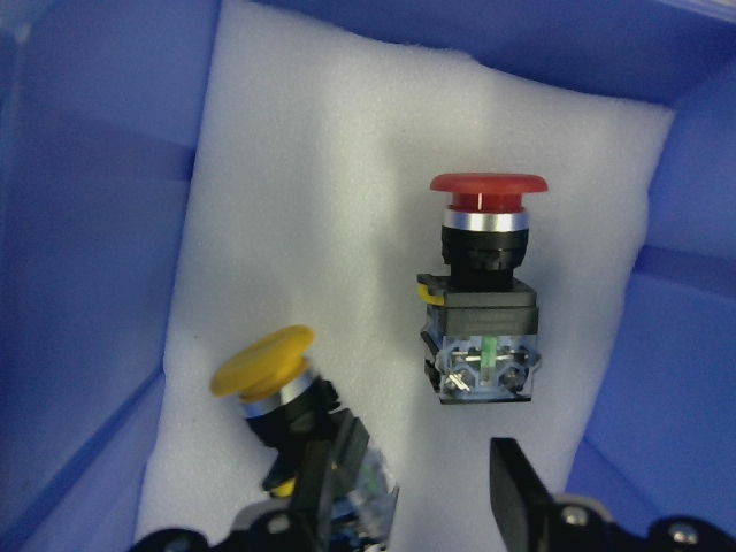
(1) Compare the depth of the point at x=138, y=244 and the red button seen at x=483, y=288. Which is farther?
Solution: It's the red button seen at x=483, y=288.
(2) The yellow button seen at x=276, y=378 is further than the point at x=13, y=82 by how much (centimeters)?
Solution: Close to 10.5cm.
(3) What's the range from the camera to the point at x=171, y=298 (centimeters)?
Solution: I'd say 20.9cm.
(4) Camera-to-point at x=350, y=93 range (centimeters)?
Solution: About 20.3cm from the camera.
